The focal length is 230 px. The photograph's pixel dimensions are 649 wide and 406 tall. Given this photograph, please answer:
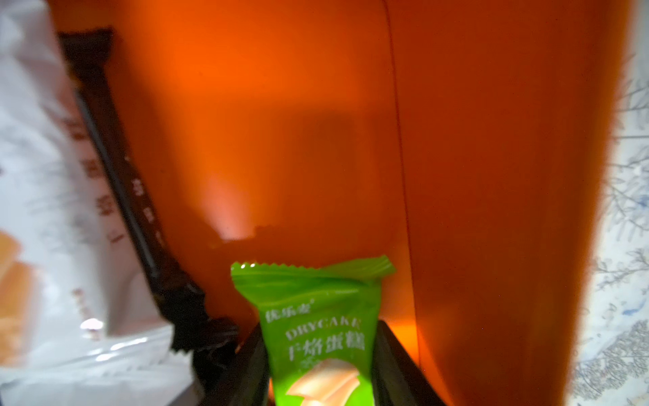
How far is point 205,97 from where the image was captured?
0.226 feet

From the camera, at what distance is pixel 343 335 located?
0.076 meters

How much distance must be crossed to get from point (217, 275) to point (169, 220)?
25 mm

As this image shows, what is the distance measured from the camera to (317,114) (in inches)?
2.93

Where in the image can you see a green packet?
(316, 305)

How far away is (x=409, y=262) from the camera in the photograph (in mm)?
94

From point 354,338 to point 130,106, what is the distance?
97 millimetres

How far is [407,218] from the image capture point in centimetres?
8.7

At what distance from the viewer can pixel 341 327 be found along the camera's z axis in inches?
2.98

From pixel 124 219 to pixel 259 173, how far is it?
41mm

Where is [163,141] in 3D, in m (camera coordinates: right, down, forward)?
(-0.049, -0.018, 0.071)

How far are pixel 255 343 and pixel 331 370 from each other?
28 millimetres

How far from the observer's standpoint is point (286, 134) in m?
0.075

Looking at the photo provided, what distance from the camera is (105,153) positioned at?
6.4cm

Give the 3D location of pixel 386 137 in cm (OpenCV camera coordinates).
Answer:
(2.3, -2.1, 7.9)
